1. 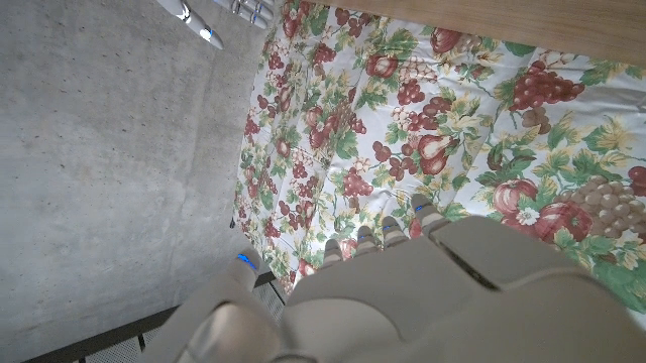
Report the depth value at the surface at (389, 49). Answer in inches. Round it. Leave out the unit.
23
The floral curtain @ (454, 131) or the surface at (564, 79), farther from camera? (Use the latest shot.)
floral curtain @ (454, 131)
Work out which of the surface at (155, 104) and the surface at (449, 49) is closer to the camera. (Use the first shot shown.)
surface at (449, 49)
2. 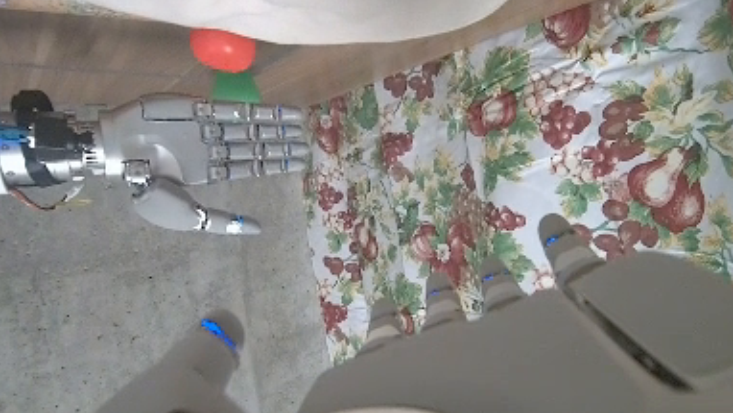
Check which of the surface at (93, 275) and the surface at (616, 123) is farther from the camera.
surface at (93, 275)
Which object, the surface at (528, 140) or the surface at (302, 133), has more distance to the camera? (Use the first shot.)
surface at (302, 133)
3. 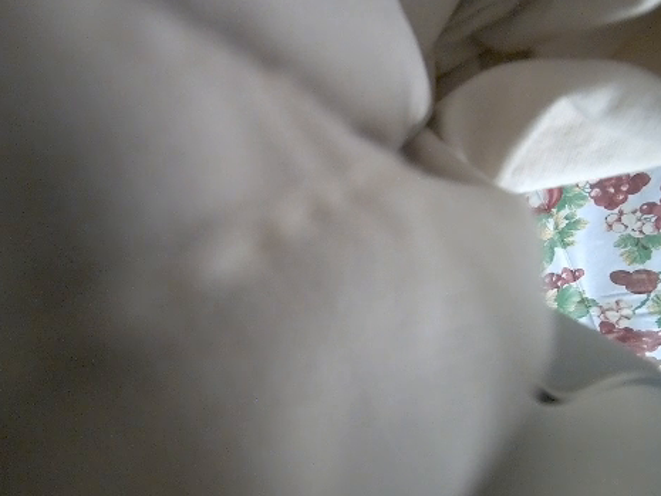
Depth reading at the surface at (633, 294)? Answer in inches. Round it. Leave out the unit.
21
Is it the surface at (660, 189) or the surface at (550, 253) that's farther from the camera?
surface at (550, 253)
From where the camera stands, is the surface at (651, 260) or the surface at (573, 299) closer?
surface at (651, 260)
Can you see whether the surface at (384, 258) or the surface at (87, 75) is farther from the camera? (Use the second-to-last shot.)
surface at (384, 258)
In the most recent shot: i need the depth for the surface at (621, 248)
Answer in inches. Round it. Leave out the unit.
20
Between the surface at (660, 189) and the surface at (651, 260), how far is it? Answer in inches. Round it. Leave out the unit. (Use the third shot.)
4
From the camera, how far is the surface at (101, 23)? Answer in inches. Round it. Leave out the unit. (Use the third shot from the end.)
22
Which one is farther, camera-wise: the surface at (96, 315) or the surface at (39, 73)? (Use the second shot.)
surface at (96, 315)
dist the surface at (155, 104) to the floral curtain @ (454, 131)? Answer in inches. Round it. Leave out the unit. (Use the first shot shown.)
34
